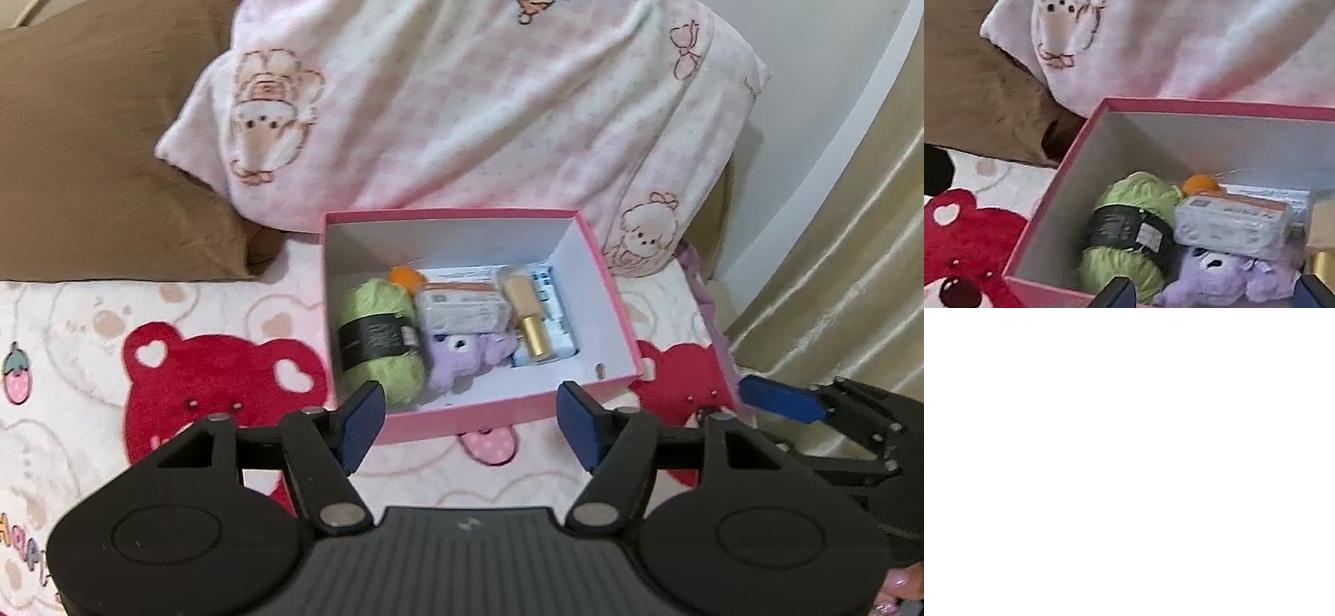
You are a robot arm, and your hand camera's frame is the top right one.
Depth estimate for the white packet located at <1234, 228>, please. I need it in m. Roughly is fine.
0.43 meters
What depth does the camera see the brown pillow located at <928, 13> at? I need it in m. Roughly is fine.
0.61 meters
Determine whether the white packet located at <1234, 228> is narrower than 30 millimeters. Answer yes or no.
No
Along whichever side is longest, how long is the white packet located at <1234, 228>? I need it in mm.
92 millimeters
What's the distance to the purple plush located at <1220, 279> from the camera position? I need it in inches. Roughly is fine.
17 inches
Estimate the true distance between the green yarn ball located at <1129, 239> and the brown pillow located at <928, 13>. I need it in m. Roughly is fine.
0.43 meters
